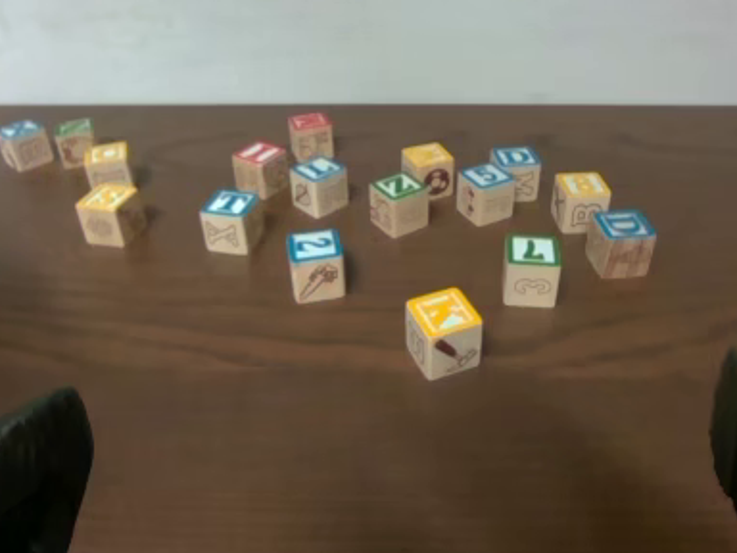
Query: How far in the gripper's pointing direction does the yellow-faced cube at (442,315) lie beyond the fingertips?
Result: 19.0 centimetres
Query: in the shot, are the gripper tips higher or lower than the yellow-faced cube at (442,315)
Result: lower
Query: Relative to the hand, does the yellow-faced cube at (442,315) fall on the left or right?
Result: right
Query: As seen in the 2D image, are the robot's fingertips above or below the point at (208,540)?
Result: above
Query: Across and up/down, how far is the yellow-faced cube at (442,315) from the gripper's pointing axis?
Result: right: 2.2 centimetres and down: 10.1 centimetres
